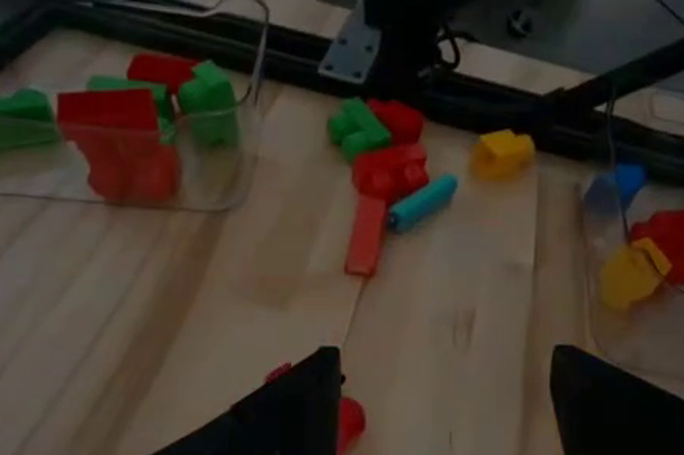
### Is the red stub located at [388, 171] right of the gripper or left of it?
left

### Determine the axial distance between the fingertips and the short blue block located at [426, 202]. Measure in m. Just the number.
0.342

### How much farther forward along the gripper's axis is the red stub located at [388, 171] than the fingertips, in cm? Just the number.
35.7

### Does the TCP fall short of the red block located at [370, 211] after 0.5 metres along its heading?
no

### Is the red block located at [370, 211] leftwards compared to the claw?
yes

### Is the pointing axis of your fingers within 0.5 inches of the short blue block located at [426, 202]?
no

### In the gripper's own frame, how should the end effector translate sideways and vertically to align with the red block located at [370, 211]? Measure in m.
0.043 to the left / 0.032 down

